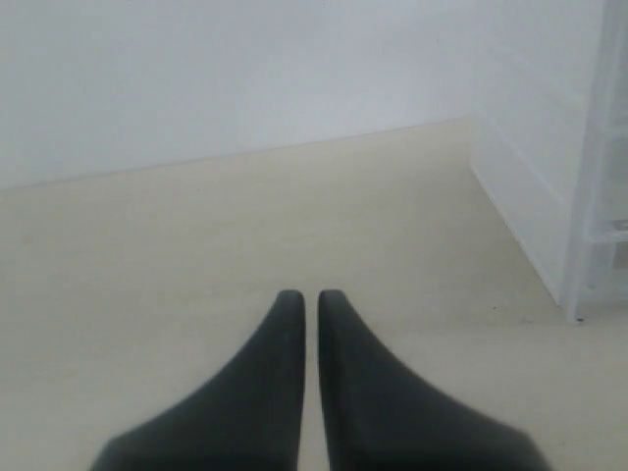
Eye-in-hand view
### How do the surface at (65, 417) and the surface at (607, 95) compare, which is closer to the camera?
The surface at (607, 95)

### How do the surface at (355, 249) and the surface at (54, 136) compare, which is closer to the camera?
The surface at (355, 249)

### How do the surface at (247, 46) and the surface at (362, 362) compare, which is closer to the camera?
The surface at (362, 362)

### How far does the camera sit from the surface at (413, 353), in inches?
Around 12.8 inches

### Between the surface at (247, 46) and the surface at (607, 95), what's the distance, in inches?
Around 14.9 inches

